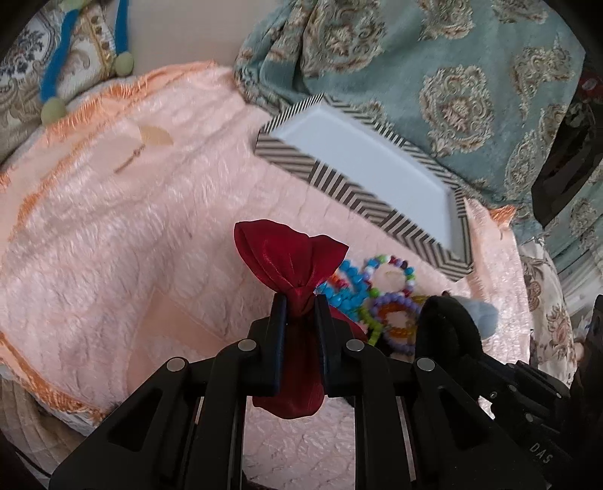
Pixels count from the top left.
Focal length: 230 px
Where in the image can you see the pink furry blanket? (113,240)
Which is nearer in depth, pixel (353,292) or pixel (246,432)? Pixel (246,432).
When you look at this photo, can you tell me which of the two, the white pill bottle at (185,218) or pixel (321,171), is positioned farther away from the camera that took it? Can't see any white pill bottle.
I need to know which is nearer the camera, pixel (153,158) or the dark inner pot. Dark inner pot not visible.
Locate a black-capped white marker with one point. Not in the image.
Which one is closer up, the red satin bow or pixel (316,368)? Pixel (316,368).
